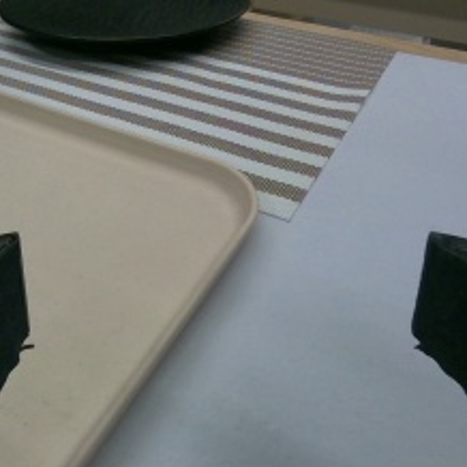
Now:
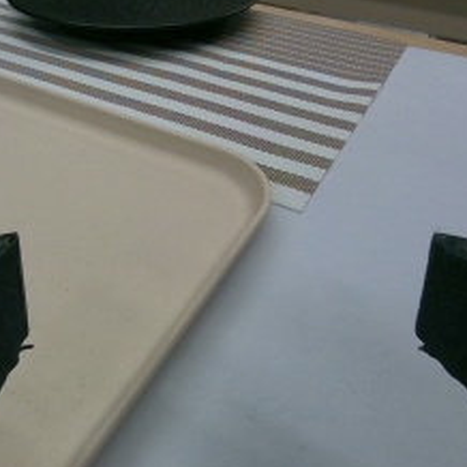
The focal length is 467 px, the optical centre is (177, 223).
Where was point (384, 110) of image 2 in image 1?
[375, 116]
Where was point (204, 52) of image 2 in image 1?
[195, 62]
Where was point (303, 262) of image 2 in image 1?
[291, 270]
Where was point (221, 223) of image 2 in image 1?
[210, 233]
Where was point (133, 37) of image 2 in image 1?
[125, 48]
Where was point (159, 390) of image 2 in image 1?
[147, 402]
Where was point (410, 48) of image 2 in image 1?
[400, 54]
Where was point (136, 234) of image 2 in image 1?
[125, 246]
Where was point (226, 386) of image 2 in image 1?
[213, 397]
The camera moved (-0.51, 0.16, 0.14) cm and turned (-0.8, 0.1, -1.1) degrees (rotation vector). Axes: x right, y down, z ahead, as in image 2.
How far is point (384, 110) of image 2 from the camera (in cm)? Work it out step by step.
In image 1: (375, 116)
Lens distortion: small
Corrected for the turn = (375, 116) rotated by (0.8, -0.1, 1.1) degrees = (377, 113)
Parallax in x = 377 - 384 = -7 px, too small to triangulate
Estimated depth: about 27.8 cm
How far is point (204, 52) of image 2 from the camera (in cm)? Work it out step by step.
In image 1: (195, 62)
Lens distortion: small
Corrected for the turn = (195, 62) rotated by (0.8, -0.1, 1.1) degrees = (197, 55)
Parallax in x = 197 - 204 = -7 px, too small to triangulate
Estimated depth: about 33.9 cm
